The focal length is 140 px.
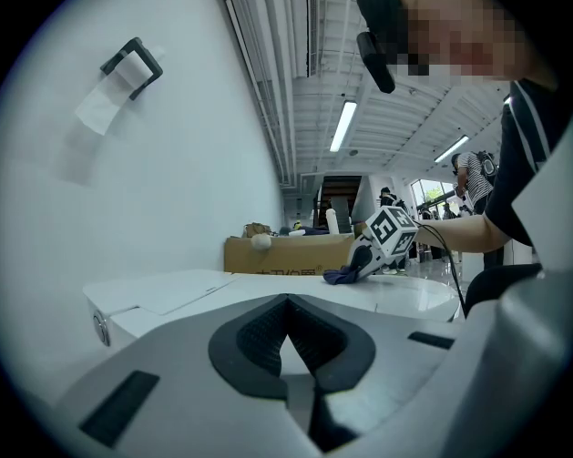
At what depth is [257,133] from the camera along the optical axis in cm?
164.8

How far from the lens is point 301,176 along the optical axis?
3585mm

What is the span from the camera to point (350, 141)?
2486 mm

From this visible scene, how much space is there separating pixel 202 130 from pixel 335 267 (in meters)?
1.070

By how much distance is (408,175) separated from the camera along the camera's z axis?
320.5 cm

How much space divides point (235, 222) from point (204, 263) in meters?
0.456

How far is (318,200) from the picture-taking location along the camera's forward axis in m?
3.844

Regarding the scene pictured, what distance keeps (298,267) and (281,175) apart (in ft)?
10.870

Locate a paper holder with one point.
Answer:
(123, 75)

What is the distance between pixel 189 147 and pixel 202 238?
45.1 cm

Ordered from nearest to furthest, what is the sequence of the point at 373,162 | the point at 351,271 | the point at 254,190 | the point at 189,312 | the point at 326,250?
the point at 189,312 → the point at 351,271 → the point at 326,250 → the point at 254,190 → the point at 373,162

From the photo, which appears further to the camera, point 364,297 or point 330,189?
point 330,189

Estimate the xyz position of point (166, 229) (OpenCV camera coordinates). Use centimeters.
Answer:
(-45.3, 0.1, 42.2)

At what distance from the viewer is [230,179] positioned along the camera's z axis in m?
0.963

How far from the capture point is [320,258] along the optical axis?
2.453 ft

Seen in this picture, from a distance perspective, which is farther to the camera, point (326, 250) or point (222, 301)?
point (326, 250)

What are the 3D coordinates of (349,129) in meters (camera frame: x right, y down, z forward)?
(1.204, -1.906, 2.162)

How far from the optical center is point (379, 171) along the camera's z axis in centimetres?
332.3
